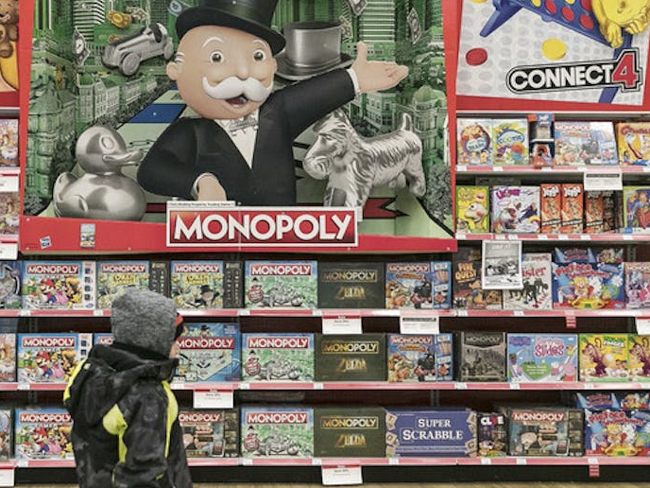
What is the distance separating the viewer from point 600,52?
551 cm

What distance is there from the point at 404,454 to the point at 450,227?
134 cm

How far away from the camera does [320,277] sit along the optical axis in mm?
5174

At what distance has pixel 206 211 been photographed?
4.92 meters

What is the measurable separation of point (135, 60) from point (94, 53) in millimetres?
281

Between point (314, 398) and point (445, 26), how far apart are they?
7.70 ft

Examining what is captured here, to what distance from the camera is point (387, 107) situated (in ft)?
18.2

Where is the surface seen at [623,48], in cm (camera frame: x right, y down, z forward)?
(177, -117, 553)

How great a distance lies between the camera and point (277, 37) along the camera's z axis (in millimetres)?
5215

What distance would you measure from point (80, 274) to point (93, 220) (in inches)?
13.1

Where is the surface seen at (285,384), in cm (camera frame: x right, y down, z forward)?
(-23, 81, 505)

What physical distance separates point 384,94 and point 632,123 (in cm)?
148

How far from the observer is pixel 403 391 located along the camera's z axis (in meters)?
5.64

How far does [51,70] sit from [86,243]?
105 centimetres

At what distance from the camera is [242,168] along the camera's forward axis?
17.0ft

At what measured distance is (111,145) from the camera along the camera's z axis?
5.04 m

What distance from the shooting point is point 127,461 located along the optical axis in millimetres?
2225

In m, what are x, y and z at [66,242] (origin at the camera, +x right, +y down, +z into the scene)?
(-1.46, -0.01, 4.82)
